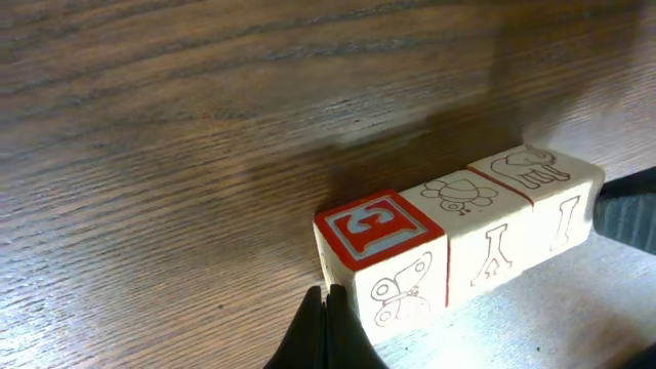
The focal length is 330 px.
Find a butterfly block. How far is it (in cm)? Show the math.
Position in the image: (381, 242)
Endpoints: (364, 198), (410, 327)
Span in the image = √((410 - 364)² + (327 - 198)²) = 137 px
Real span ≈ 4.1 cm
Distance = focal length × real span / span in the image = 330 × 4.1 / 137 = 9.9 cm
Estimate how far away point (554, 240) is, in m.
0.110
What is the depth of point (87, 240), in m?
0.086
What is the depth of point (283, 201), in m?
0.103
